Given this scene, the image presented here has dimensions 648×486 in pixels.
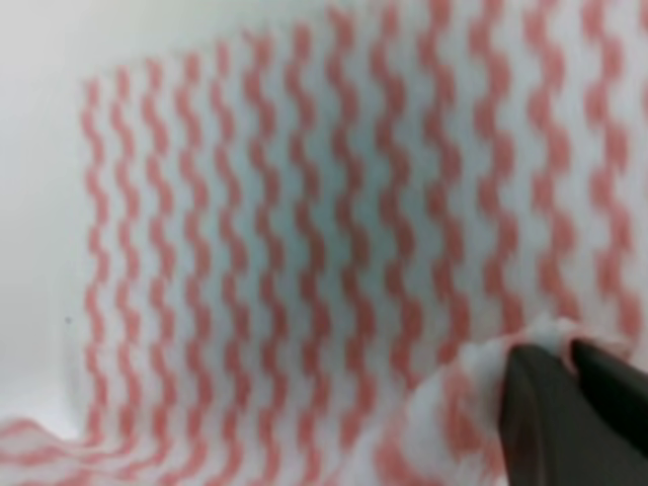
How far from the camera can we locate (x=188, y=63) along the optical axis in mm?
212

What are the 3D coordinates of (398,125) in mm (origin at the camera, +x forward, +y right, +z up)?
(171, 24, 38)

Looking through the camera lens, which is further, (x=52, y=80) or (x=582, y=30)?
(x=52, y=80)

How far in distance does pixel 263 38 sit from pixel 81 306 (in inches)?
4.49

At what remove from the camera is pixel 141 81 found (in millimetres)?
219

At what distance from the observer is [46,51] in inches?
9.43

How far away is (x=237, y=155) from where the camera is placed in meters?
0.200

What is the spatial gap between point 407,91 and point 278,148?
0.150 feet

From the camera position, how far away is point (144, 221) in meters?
0.214

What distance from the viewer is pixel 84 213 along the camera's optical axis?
22.7 centimetres

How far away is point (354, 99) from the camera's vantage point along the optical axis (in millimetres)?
185

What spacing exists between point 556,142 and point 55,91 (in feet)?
0.599

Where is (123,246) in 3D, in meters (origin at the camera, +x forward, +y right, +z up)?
(0.217, -0.067, 0.005)

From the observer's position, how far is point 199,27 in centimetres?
21.1

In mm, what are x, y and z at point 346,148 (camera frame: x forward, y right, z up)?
(184, 10, 34)

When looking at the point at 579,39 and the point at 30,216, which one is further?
the point at 30,216

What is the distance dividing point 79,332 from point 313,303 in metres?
0.101

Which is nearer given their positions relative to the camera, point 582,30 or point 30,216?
point 582,30

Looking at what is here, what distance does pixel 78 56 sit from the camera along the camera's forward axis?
233mm

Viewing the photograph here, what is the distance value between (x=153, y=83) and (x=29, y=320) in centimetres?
10.1
